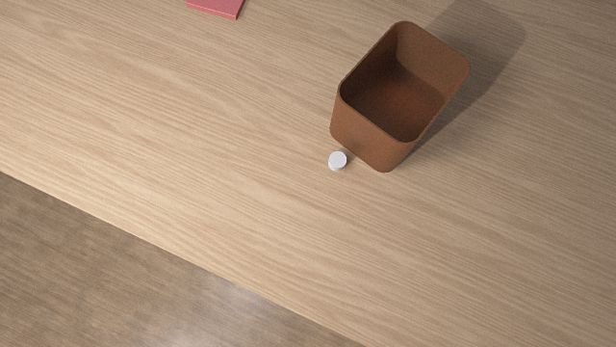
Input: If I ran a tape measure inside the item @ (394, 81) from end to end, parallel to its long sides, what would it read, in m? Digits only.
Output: 0.124
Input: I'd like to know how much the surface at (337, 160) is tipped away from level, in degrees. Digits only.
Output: 1
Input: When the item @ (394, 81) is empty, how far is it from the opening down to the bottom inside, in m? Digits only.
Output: 0.086
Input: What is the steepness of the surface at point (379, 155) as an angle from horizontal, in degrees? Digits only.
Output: 90
